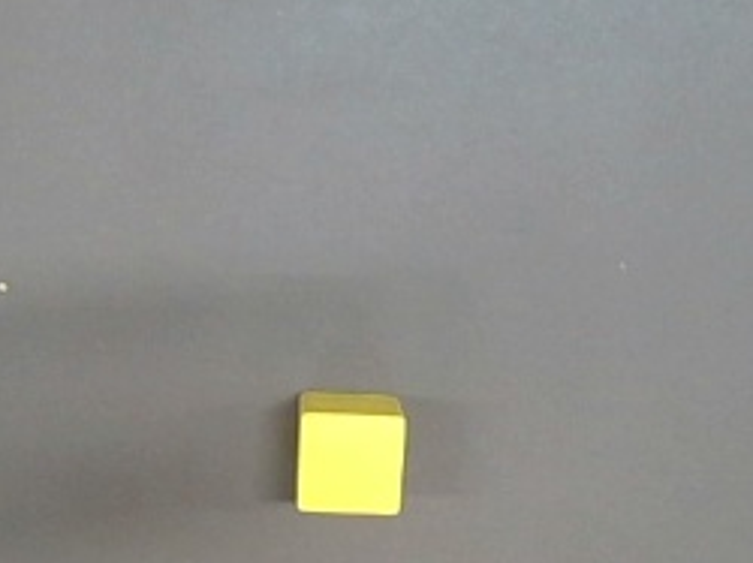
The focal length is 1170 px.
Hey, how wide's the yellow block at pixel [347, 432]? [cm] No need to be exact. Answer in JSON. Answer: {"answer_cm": 5}
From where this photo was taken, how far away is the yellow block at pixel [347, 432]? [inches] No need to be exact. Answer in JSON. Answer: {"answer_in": 22}
